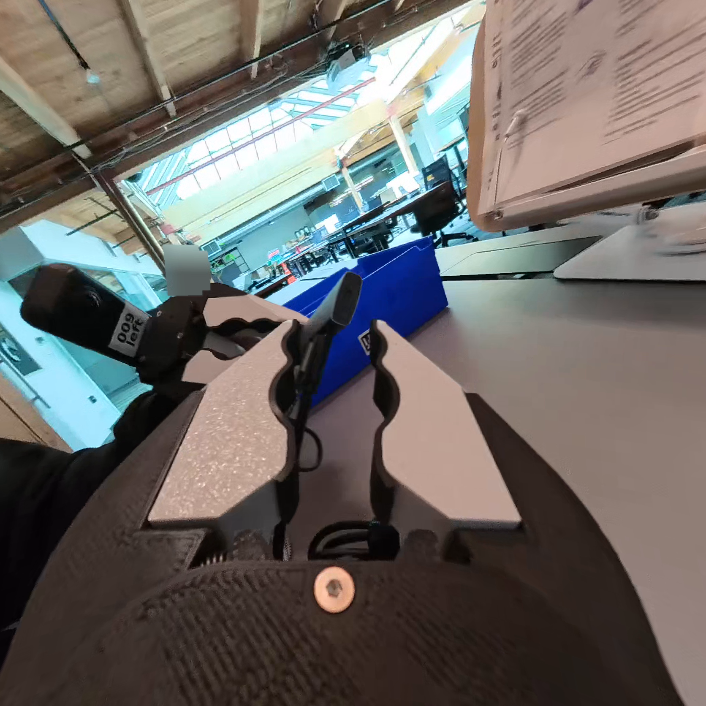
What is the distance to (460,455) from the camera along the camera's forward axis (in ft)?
0.250

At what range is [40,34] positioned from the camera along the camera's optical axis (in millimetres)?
2757

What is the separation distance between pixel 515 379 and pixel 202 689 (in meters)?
0.288

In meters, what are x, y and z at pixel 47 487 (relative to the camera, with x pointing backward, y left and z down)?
(-0.322, 0.307, 0.136)

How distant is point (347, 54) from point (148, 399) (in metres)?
5.847

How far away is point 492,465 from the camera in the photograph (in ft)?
0.245

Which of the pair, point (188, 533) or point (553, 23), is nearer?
point (188, 533)

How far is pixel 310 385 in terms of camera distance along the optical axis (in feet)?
0.468

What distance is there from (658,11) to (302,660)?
1.279ft

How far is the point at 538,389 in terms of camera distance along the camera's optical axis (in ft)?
0.863

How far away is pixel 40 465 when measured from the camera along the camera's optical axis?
339 mm

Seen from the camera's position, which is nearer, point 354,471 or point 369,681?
point 369,681

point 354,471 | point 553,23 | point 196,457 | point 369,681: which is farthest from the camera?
point 553,23

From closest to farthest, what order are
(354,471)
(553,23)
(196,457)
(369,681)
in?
(369,681) < (196,457) < (354,471) < (553,23)

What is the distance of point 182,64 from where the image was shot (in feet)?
13.221

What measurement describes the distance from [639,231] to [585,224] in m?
0.137

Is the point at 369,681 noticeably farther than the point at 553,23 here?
No

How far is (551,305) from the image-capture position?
0.365 meters

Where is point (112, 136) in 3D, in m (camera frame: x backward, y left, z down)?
(-4.344, 3.214, -2.868)

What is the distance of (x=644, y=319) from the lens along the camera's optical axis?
277mm

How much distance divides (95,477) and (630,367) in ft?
1.534

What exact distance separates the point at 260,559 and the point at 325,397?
372mm

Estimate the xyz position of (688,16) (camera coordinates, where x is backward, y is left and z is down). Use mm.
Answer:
(-225, -208, -209)
